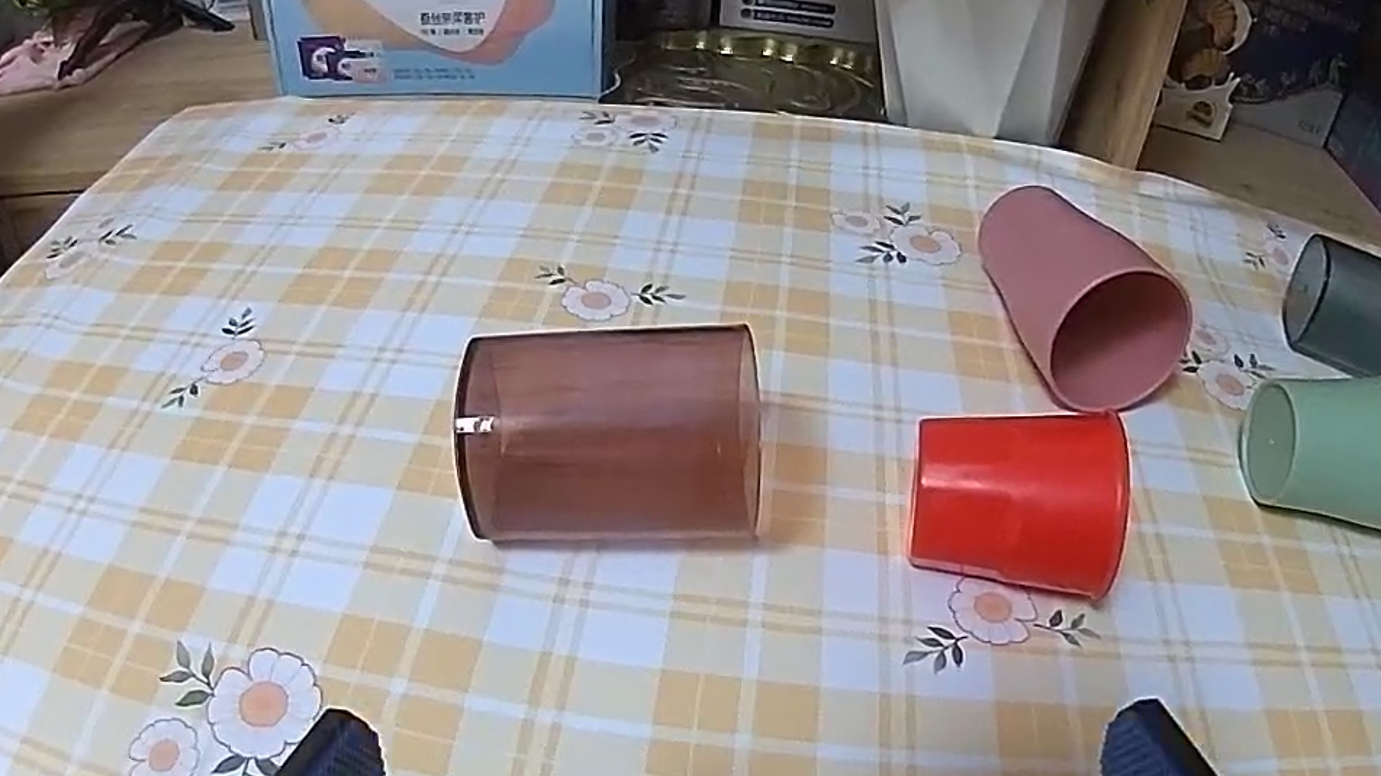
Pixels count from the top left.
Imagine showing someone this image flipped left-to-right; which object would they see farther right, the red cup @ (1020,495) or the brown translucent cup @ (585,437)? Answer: The brown translucent cup
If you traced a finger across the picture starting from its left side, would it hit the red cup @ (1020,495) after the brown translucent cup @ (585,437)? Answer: Yes
